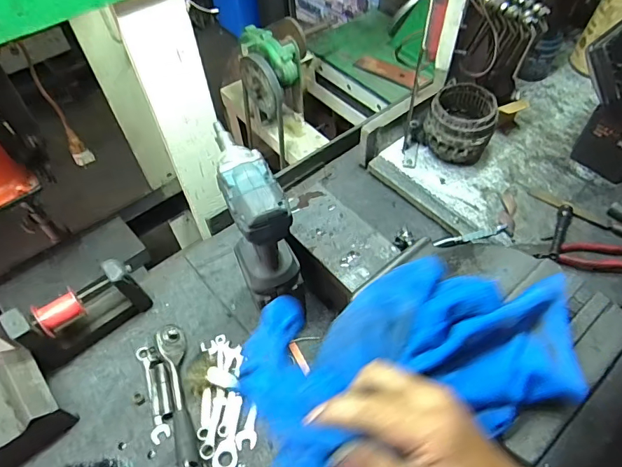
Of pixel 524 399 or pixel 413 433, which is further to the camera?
pixel 524 399

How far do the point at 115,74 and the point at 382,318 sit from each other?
0.868 meters

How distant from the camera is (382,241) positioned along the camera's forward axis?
0.644 m

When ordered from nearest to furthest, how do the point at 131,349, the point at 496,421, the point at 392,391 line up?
1. the point at 392,391
2. the point at 496,421
3. the point at 131,349

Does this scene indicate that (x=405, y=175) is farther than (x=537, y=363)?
Yes

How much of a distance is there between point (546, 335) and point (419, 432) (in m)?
0.185

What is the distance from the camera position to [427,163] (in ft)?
2.965

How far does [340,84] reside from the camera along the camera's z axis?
130.6 cm

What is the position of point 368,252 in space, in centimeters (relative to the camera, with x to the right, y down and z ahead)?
(8.6, 2.7, 63.2)

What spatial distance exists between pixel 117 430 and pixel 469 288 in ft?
1.842

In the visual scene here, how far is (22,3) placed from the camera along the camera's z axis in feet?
1.679

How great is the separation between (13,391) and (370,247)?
525 mm

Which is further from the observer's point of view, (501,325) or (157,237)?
(157,237)

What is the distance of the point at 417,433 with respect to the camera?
10.51 inches

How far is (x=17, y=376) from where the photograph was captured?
61.6 centimetres

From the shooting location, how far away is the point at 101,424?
25.96 inches

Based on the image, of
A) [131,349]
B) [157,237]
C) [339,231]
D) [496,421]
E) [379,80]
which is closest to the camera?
[496,421]

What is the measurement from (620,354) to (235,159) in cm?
44.9

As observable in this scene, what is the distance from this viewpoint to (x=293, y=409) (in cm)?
30.1

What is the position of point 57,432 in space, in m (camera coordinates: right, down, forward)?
(-0.371, 0.291, 0.652)

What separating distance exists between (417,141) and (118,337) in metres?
0.693

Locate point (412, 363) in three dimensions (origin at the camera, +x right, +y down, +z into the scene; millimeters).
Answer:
(84, 107, 353)

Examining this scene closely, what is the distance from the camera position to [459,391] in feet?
1.168
